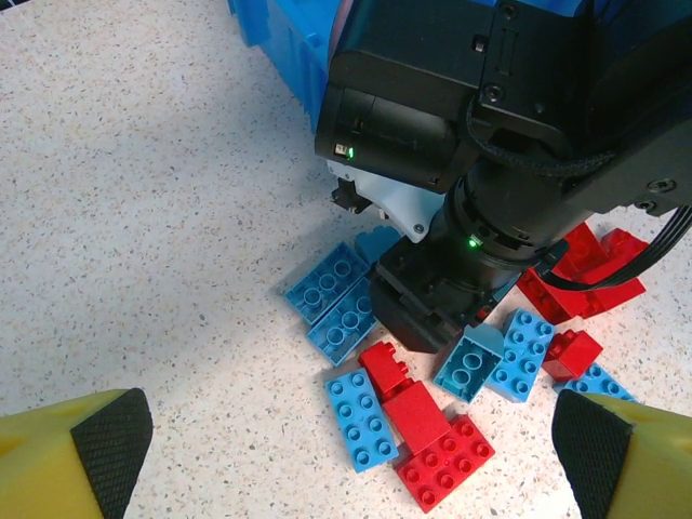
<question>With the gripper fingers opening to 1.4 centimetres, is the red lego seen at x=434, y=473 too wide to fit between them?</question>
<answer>Yes.</answer>
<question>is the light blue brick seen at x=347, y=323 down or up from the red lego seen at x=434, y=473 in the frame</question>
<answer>up</answer>
